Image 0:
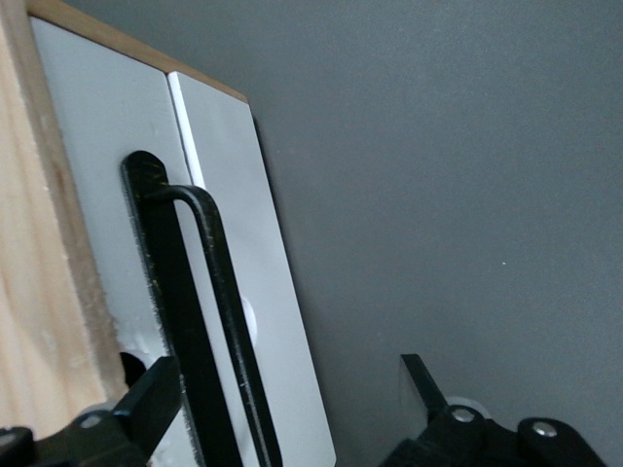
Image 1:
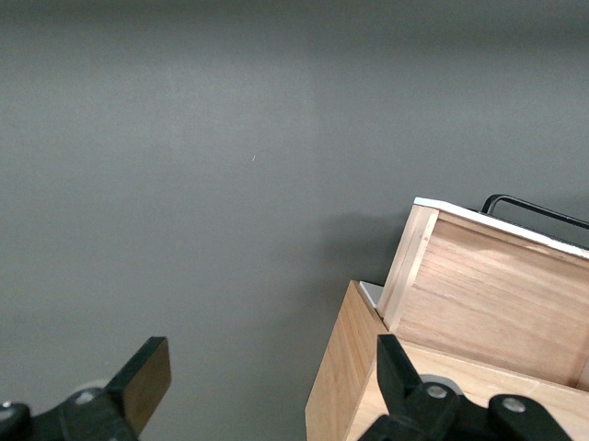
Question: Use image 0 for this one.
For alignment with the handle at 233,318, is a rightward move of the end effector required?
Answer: no

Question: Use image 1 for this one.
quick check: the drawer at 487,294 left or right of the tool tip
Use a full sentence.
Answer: Aligning the TCP with the drawer at 487,294 requires a shift to the right.

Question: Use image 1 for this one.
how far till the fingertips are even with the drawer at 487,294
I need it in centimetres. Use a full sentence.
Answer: Measured along the approach axis, the fingertips are short of the drawer at 487,294 by 29.7 cm.

